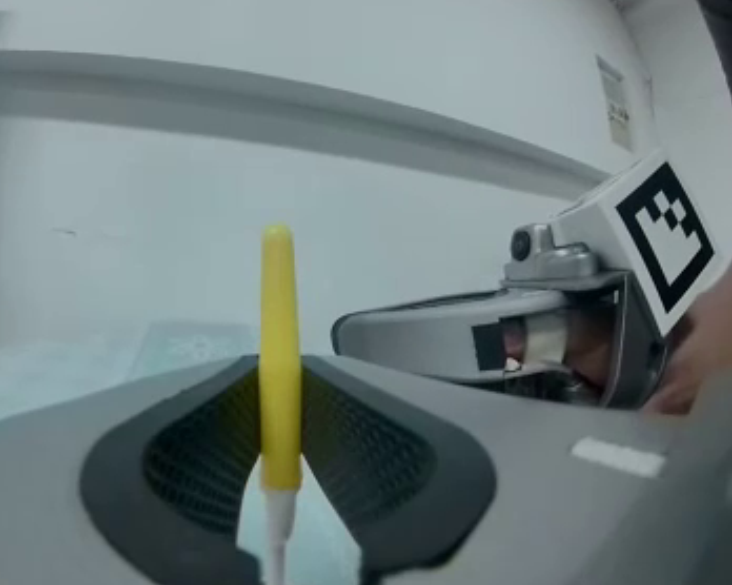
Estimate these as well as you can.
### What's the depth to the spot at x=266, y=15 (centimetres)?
In camera coordinates, the spot at x=266, y=15 has a depth of 65.9 centimetres.

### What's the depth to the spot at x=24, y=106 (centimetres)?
In camera coordinates, the spot at x=24, y=106 has a depth of 48.9 centimetres.

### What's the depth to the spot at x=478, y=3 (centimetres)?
In camera coordinates, the spot at x=478, y=3 has a depth of 102.4 centimetres.

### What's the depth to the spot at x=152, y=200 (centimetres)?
In camera coordinates, the spot at x=152, y=200 has a depth of 76.4 centimetres.

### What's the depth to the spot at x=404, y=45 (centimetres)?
In camera coordinates, the spot at x=404, y=45 has a depth of 88.4 centimetres.

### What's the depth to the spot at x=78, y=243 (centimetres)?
In camera coordinates, the spot at x=78, y=243 has a depth of 68.5 centimetres.

